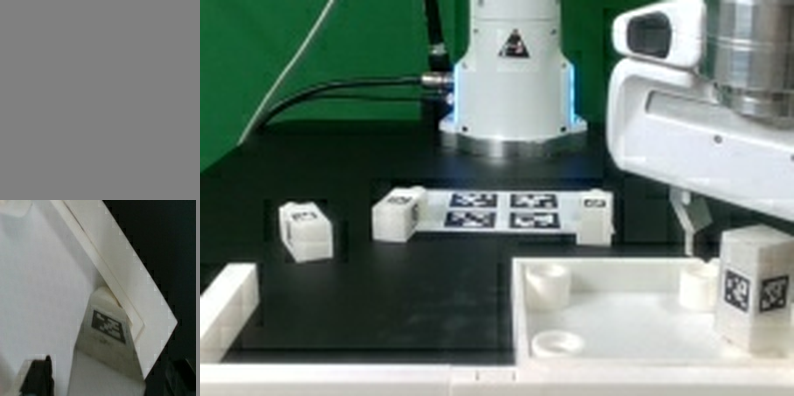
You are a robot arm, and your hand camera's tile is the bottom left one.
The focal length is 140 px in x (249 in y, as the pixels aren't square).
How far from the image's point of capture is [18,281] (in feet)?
0.509

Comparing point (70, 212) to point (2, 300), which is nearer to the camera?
point (70, 212)

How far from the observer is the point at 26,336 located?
0.532 feet

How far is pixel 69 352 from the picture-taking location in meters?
0.162

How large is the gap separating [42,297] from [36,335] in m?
0.027

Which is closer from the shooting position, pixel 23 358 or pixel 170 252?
pixel 170 252

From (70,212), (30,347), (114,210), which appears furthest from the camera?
(30,347)

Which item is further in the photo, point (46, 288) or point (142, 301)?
point (46, 288)

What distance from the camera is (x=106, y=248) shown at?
0.395 feet

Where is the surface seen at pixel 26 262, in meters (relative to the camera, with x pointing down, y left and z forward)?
(-0.021, 0.080, 0.152)

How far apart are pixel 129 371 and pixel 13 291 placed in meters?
0.147

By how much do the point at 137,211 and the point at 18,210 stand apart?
0.404 ft

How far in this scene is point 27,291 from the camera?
15.6 centimetres

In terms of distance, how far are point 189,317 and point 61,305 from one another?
0.141 m

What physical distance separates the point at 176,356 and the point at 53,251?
0.499ft

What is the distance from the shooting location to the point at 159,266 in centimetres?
14.6

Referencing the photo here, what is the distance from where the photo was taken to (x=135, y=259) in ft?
0.389

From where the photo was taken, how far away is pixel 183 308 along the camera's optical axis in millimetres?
150

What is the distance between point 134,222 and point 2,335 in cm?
16.7

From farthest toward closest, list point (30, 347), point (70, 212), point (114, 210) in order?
1. point (30, 347)
2. point (114, 210)
3. point (70, 212)

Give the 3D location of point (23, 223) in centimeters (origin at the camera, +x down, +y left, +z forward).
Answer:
(-4.4, 8.1, 14.8)

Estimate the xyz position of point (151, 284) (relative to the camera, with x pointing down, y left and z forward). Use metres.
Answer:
(-0.006, -0.046, 0.121)

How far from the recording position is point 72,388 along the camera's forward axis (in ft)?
0.200
